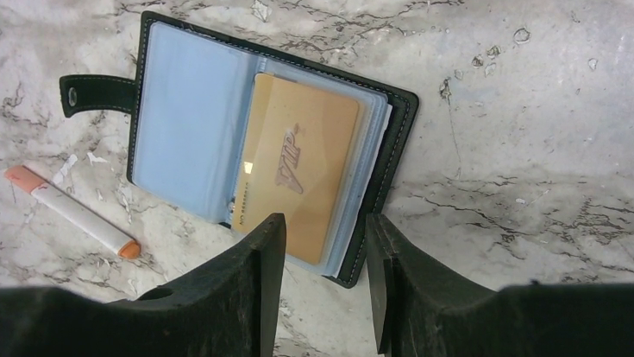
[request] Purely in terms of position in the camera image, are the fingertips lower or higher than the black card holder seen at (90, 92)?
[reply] lower
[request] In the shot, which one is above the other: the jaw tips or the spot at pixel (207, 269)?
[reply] the jaw tips
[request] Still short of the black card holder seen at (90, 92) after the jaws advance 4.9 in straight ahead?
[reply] no
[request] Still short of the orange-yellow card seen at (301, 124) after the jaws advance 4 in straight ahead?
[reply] no
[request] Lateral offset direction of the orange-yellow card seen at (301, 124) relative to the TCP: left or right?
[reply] left
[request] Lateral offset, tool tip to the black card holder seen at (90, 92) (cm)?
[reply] left 13.5 cm
